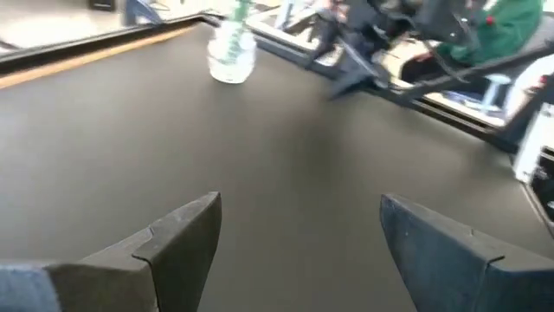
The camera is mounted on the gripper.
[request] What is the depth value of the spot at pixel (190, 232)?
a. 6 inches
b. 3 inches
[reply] b
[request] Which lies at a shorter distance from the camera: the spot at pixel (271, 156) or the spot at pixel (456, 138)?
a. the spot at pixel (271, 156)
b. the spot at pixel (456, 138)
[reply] a
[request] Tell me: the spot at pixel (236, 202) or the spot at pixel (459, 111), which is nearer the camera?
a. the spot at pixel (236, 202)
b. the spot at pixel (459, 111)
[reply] a
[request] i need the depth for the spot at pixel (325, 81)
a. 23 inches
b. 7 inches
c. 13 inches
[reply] a
